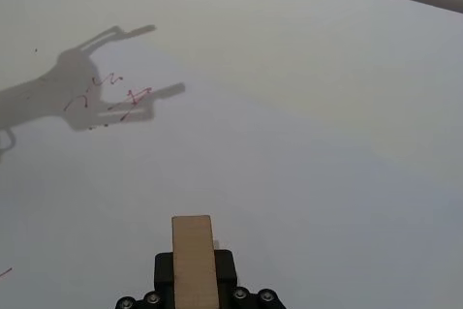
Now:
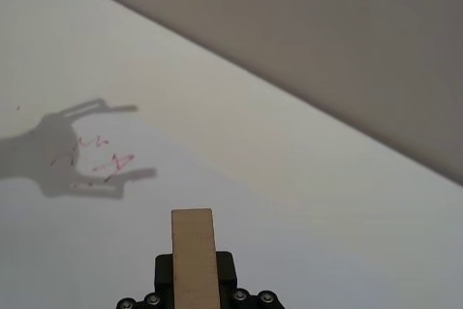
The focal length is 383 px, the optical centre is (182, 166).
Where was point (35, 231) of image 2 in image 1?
[70, 166]
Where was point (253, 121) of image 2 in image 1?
[285, 17]
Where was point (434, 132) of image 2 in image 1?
out of view
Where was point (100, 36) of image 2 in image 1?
out of view
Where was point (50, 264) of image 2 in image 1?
[90, 195]
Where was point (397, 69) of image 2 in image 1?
out of view
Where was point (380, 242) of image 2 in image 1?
[453, 119]
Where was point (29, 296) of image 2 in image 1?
[74, 228]
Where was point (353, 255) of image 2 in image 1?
[421, 137]
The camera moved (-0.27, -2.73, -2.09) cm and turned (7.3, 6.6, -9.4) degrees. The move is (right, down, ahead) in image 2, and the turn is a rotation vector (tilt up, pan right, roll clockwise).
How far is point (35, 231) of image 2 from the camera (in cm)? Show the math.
Same point in image 1: (70, 166)
Lens distortion: small
Without the rotation = (70, 166) rotated by (-7.3, -6.6, 9.4) degrees = (17, 193)
Disparity in y = 193 - 231 = -38 px
Pixels from centre = 193 - 166 = 27 px
Depth = (focal length × move down - pixels from centre × move ahead) / disparity = (383 × (-2.73) - 27 × (-2.09)) / (-38) = (-1045.59 - (-56.43)) / (-38) = -989.16 / (-38) = 26.0 cm
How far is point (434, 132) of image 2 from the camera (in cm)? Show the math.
Same point in image 1: out of view, so can't triangulate
Depth by eye ≈ 30.8 cm
